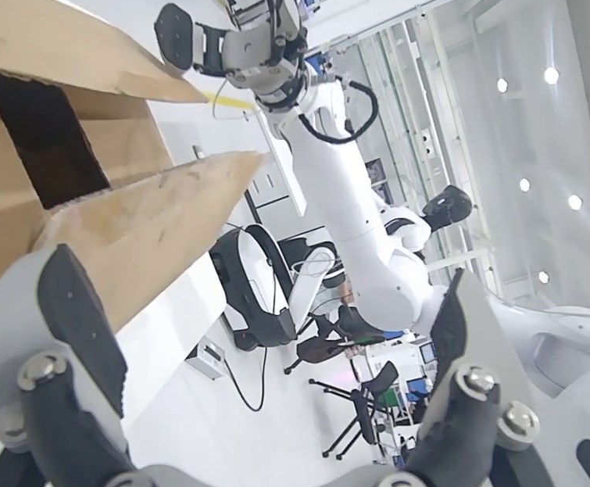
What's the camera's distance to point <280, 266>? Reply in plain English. Depth: 2.25 meters.
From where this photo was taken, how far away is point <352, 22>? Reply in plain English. I'd estimate 5.84 meters.
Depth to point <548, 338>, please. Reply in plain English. About 0.54 meters.
